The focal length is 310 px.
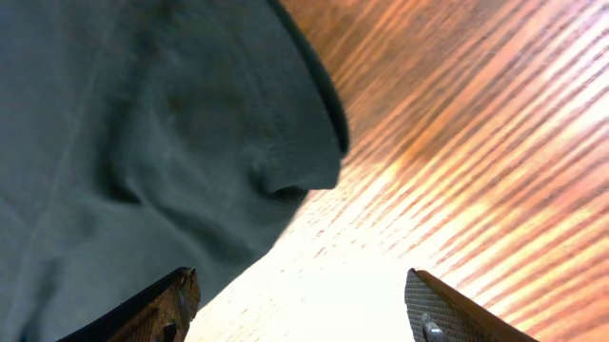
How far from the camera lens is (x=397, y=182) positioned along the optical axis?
0.396ft

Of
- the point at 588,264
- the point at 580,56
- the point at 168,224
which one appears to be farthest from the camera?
the point at 168,224

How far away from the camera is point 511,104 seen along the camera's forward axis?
10.2 cm

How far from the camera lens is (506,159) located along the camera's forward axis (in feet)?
0.355

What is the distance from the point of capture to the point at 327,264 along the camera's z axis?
14.3cm

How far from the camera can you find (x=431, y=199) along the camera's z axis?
0.120 m

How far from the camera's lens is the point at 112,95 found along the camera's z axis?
0.134 metres

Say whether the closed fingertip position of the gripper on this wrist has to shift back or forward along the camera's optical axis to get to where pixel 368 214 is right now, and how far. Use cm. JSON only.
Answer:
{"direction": "forward", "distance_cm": 3.4}

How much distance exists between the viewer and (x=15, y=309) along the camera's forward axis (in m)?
0.195

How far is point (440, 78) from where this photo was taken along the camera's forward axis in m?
0.104

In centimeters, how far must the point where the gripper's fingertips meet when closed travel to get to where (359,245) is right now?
4.8

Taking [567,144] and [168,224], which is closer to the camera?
[567,144]

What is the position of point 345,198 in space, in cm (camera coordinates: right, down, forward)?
(1.8, 1.2, 12.9)

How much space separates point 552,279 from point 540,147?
2.18 inches

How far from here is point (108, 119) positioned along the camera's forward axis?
0.455ft

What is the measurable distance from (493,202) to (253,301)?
0.123 meters

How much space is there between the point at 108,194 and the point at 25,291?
0.109 meters

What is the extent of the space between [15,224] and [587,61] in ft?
0.943

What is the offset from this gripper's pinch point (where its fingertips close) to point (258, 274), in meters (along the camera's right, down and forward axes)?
(-0.022, 0.018, 0.060)

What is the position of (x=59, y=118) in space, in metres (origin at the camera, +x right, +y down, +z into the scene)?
(-0.117, -0.025, 0.147)

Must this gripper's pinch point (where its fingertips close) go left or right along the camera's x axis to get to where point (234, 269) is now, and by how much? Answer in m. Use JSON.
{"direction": "left", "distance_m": 0.033}

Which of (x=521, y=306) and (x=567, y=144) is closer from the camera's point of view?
(x=567, y=144)

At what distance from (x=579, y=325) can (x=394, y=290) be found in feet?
0.236

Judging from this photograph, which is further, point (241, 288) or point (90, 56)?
point (241, 288)

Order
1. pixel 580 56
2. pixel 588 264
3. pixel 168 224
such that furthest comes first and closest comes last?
1. pixel 168 224
2. pixel 588 264
3. pixel 580 56

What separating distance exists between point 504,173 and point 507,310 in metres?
0.062

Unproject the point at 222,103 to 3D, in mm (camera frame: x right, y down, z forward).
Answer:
(-31, -26, 119)
